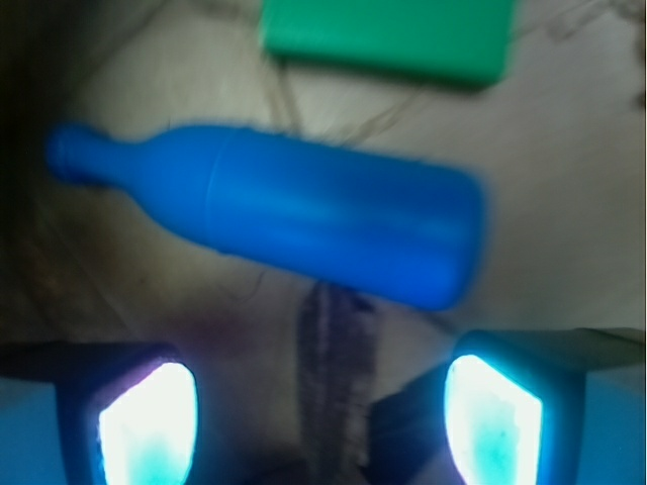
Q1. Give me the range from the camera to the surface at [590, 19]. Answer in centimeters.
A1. 7.9 cm

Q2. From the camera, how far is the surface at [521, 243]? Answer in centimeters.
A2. 9.8 cm

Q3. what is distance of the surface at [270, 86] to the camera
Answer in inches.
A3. 3.6 in

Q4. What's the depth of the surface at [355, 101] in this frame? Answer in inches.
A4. 3.6 in

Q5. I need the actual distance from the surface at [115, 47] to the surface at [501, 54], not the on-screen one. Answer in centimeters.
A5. 10.7 cm

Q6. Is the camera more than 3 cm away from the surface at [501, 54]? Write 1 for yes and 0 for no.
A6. 1

